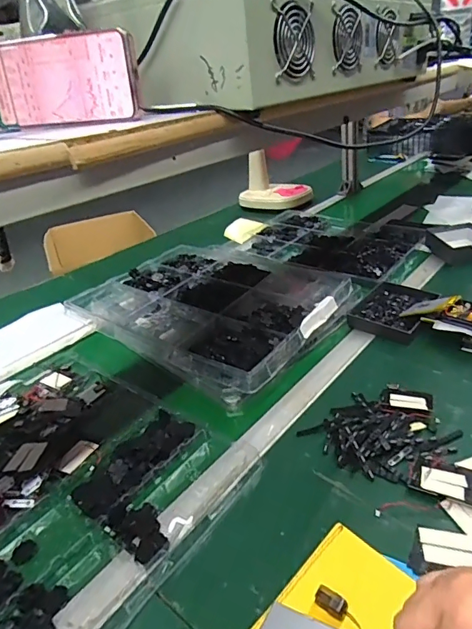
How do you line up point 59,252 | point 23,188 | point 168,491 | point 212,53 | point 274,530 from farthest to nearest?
1. point 59,252
2. point 168,491
3. point 274,530
4. point 212,53
5. point 23,188

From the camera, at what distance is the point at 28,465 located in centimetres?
55.8

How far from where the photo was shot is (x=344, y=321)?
2.396 feet

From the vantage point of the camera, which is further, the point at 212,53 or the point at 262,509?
the point at 262,509

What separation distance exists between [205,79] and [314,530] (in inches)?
17.69

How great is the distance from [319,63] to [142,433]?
1.581 feet

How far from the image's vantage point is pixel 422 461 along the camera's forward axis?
0.479 meters

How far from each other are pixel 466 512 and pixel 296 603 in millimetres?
183

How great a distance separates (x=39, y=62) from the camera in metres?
0.399

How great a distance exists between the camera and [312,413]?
57.6 cm

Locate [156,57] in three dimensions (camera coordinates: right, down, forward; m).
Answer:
(-0.080, -0.259, 0.421)

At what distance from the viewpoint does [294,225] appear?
3.718 feet

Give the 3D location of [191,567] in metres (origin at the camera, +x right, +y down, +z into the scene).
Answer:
(-0.038, 0.228, 0.427)

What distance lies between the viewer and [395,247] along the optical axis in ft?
3.044

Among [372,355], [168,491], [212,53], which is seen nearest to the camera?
[212,53]

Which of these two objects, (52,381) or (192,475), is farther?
(52,381)

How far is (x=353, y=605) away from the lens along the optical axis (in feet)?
1.222

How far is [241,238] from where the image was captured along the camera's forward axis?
45.26 inches

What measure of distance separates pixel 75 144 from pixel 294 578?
1.307 feet

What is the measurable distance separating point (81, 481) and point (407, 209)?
3.445ft

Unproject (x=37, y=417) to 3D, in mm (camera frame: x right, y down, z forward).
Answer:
(-261, 133, 618)

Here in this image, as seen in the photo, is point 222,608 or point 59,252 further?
point 59,252

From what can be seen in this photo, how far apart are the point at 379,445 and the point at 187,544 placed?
223 mm
